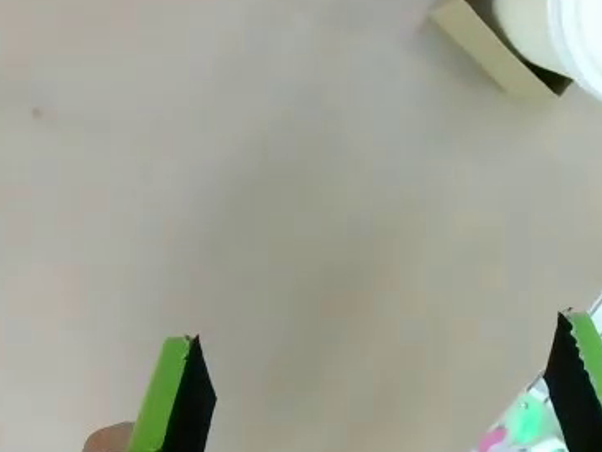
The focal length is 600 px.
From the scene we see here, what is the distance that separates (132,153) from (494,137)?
0.843 feet

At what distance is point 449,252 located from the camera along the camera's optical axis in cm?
42.8

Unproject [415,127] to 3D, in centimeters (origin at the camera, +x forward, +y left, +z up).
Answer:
(40.4, -7.9, 6.8)

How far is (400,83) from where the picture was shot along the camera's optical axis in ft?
1.30

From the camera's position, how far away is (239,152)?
0.41 metres

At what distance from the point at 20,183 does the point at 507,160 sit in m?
0.36

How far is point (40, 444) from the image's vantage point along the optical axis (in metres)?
0.47

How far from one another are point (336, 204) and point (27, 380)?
0.30 meters

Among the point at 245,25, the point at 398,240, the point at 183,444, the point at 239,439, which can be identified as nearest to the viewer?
the point at 183,444

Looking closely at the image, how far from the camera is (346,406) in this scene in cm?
46.0

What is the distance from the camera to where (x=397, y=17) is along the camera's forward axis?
38.5cm

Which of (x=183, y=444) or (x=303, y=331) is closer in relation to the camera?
(x=183, y=444)

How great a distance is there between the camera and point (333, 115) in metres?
0.40

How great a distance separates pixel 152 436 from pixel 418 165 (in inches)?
13.04

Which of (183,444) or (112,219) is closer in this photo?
(183,444)

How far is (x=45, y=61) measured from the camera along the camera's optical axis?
0.39m

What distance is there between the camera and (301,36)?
0.39 meters

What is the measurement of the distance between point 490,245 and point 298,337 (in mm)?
159

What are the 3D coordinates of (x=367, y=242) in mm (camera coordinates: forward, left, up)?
(425, -47, -12)

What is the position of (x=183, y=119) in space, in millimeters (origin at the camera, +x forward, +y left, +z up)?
(403, 82, 73)

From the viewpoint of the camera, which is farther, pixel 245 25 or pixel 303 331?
pixel 303 331

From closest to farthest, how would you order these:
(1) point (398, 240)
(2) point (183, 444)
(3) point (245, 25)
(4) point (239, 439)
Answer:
(2) point (183, 444) < (3) point (245, 25) < (1) point (398, 240) < (4) point (239, 439)

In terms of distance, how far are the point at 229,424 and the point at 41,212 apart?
0.22 meters
